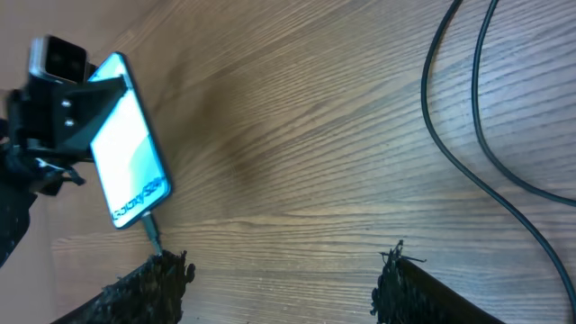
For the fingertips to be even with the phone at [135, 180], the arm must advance 0.127 metres.
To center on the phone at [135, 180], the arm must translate left.
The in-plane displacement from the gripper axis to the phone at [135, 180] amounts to 0.118 metres to the left and 0.037 metres down.
